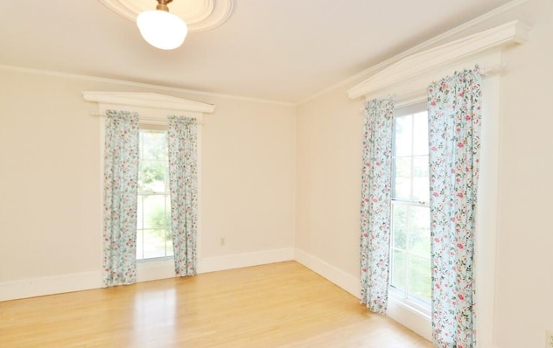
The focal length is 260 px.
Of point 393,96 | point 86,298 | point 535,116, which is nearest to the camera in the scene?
point 535,116

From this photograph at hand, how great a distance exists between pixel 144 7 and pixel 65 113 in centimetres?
209

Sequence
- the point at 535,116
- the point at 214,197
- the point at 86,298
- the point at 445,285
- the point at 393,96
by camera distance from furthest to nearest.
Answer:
the point at 214,197, the point at 86,298, the point at 393,96, the point at 445,285, the point at 535,116

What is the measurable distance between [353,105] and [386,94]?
0.54 m

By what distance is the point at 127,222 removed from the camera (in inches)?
129

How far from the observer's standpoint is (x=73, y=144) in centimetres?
311

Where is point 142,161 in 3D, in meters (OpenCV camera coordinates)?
(-1.82, -0.17, 3.51)

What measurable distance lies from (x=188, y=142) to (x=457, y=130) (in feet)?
9.96

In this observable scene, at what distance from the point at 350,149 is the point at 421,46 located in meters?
1.24

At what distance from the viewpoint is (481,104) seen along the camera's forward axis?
183 cm

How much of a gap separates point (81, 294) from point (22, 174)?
4.99ft

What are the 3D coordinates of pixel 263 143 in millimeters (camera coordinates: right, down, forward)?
(-202, -483, 4149)

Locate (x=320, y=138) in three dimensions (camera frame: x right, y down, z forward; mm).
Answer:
(631, -506, 3706)

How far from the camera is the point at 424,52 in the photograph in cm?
209

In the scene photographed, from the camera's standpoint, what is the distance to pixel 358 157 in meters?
2.99

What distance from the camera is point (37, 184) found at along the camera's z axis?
298cm

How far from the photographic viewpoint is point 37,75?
9.70 ft

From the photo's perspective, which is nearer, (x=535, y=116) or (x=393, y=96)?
(x=535, y=116)

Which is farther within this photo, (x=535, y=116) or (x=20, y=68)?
(x=20, y=68)

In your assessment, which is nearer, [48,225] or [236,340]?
[236,340]

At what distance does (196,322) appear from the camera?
246 cm

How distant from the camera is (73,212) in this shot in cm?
312

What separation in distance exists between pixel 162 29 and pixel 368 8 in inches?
53.1
